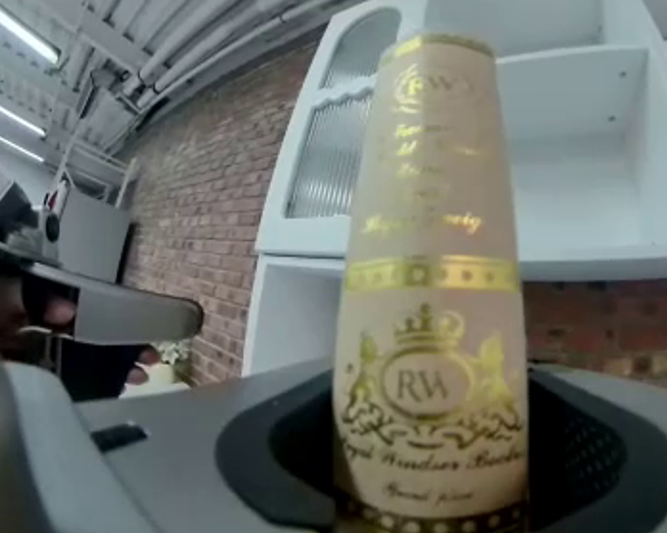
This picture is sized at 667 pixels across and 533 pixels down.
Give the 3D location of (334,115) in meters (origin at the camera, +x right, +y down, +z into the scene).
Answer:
(-0.012, -0.288, 0.530)

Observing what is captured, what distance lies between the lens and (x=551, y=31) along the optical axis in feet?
1.37

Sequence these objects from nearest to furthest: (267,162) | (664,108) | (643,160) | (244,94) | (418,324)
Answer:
(418,324) < (664,108) < (643,160) < (267,162) < (244,94)

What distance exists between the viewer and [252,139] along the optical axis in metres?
1.36

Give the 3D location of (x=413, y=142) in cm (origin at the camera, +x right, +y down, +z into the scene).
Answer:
(2.2, -3.6, 7.8)

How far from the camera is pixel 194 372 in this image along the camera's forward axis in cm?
128.9

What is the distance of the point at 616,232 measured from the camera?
1.179 feet

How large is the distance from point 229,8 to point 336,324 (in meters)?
2.05

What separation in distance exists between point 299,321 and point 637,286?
711 mm

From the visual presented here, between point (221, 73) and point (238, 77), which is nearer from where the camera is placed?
point (238, 77)

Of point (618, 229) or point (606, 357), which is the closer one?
point (618, 229)

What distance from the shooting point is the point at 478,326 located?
0.211 ft

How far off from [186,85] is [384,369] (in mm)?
2976

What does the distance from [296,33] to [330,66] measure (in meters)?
1.27

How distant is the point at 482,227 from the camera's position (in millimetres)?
69

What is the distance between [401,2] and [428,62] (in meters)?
0.66

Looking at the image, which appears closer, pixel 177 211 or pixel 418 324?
pixel 418 324

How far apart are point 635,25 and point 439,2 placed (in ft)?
1.44

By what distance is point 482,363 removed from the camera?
63 millimetres

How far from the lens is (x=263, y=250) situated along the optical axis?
56.5cm

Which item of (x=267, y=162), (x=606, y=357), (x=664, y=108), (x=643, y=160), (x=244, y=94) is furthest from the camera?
(x=244, y=94)

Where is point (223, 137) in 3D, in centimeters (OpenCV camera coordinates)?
(-64.7, -68.1, 157.5)

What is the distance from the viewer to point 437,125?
0.250ft
